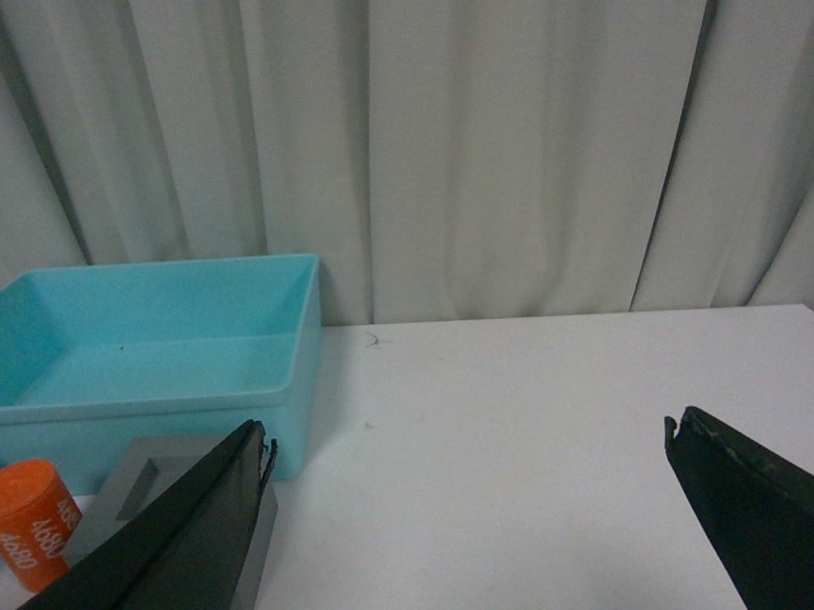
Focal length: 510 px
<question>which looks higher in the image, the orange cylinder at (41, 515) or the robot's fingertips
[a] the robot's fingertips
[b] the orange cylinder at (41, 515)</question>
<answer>[a] the robot's fingertips</answer>
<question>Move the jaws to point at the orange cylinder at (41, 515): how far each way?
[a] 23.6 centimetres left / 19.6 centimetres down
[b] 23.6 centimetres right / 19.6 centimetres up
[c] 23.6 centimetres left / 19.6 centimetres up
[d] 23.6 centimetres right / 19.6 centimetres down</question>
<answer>[a] 23.6 centimetres left / 19.6 centimetres down</answer>
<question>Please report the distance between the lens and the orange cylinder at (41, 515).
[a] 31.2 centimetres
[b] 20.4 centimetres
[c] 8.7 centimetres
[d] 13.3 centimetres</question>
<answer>[a] 31.2 centimetres</answer>
